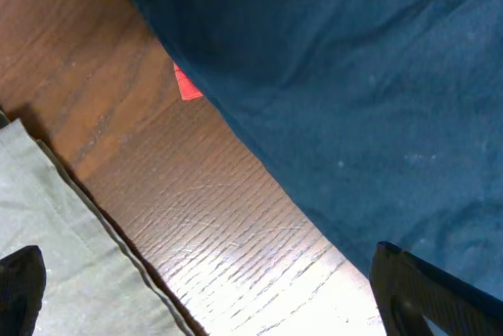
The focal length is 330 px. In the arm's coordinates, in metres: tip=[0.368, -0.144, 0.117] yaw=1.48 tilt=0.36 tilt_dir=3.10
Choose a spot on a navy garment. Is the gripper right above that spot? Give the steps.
Navy garment: at (361, 65)
Spot straight below the gripper: (208, 189)
Offset right in the image ≈ 0.093 m
Offset up in the image ≈ 0.080 m
Image right, in the arm's axes = (cos(yaw), sin(yaw)) = (cos(1.48), sin(1.48)) = (0.091, 0.996)
Image up, in the arm's axes = (-sin(yaw), cos(yaw)) = (-0.996, 0.091)
Move = offset right × image right + offset up × image up = 0.093 × (0.091, 0.996) + 0.080 × (-0.996, 0.091) = (-0.071, 0.100) m
Target = tip + move = (0.368, -0.144) + (-0.071, 0.100) = (0.297, -0.044) m
Length of the move = √((-0.071)² + 0.100²) = 0.123 m
Lined up (within 0.02 m)? 0.123 ≥ 0.02, so no
